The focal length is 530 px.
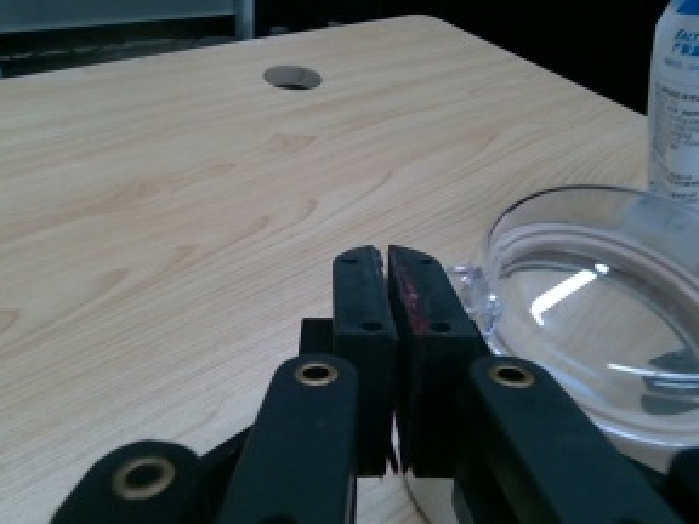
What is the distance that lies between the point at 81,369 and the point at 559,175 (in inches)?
13.00

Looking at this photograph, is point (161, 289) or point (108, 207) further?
point (108, 207)

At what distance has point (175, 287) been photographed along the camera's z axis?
0.25m

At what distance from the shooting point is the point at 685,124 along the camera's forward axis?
24.0 cm

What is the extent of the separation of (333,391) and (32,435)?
0.17 m

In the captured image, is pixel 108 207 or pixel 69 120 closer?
pixel 108 207

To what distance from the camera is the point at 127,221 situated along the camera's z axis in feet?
0.93

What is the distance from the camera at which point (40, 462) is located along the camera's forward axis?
184 mm

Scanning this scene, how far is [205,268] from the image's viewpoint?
26.6 cm

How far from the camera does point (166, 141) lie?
0.34 meters

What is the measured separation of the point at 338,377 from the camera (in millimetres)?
70

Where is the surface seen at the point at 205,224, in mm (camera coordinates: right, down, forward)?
(-80, -21, 290)

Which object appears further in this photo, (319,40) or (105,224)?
(319,40)

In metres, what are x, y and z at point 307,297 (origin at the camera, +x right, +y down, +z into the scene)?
(-0.021, 0.017, 0.261)

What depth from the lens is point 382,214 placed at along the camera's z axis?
31.9cm

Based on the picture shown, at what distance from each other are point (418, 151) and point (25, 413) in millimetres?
289

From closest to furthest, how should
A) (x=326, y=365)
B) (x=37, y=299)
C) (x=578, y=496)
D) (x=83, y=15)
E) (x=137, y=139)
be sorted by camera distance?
1. (x=578, y=496)
2. (x=326, y=365)
3. (x=37, y=299)
4. (x=137, y=139)
5. (x=83, y=15)

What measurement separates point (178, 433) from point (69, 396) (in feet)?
0.15

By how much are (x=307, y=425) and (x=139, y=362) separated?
0.593ft

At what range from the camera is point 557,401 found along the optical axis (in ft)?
0.22

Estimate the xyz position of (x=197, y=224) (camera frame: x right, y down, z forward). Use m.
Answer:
(-0.084, -0.021, 0.289)

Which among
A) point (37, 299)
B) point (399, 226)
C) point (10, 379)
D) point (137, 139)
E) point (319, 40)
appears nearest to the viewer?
point (10, 379)

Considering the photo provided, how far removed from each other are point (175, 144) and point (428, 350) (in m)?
0.31
